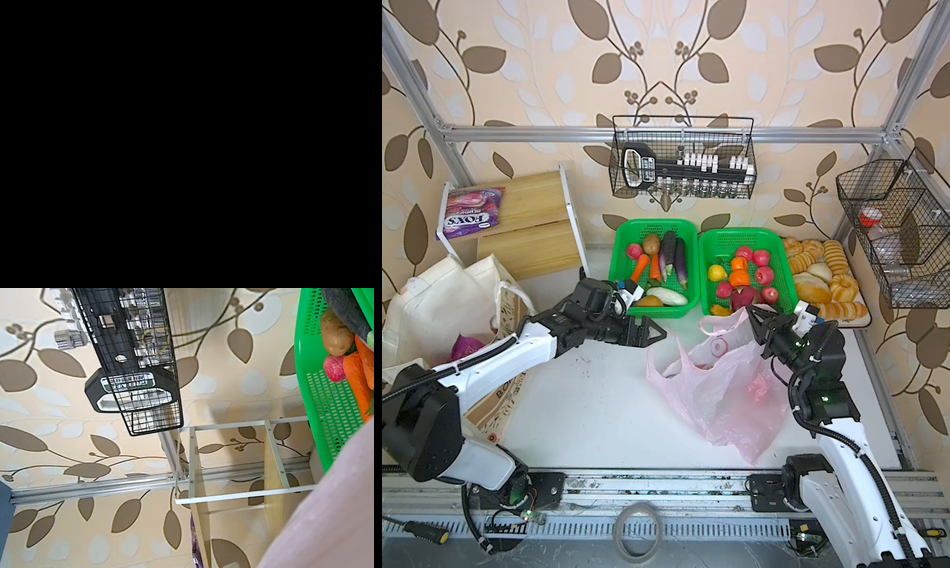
depth of the spot at pixel column 139, row 499 ... 1.015m
the spot at pixel column 86, row 471 depth (from camera) ... 0.987m
the spot at pixel column 145, row 418 depth (from camera) ... 0.519m
